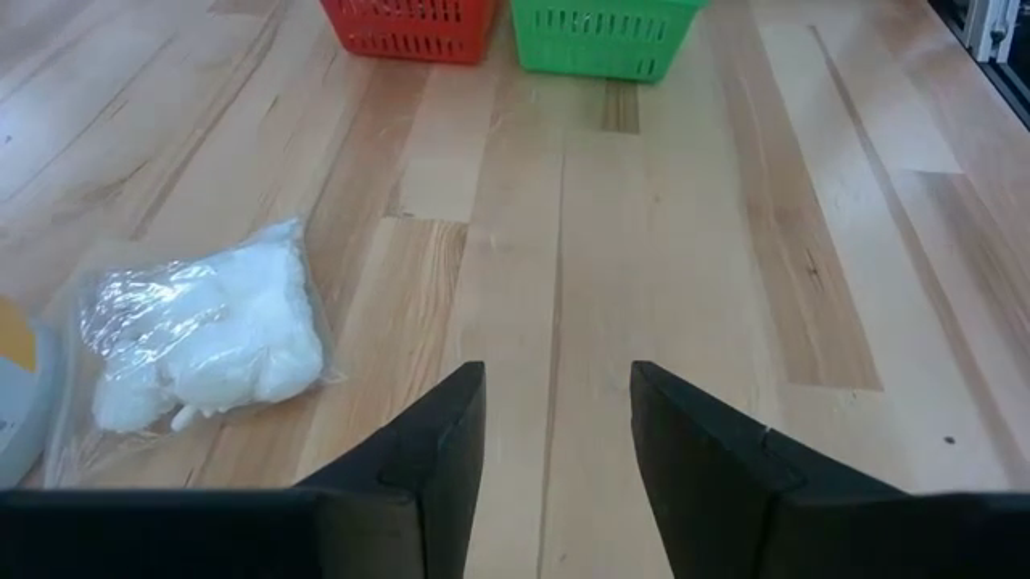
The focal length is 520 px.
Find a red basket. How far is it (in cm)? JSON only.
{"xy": [435, 31], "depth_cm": 31.6}
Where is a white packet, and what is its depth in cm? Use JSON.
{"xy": [198, 336], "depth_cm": 18.7}
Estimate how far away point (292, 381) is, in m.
0.188
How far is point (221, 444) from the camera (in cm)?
19.0
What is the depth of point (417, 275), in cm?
23.7
